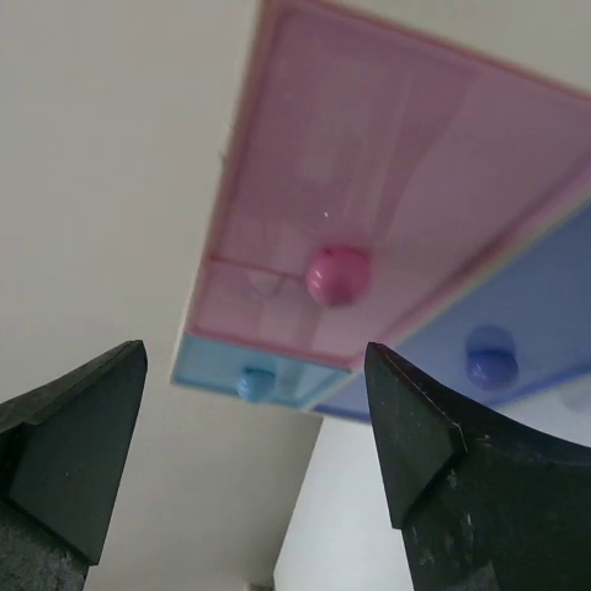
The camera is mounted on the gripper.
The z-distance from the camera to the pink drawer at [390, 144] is 0.109 meters.
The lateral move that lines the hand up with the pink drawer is 0.033 meters to the right.
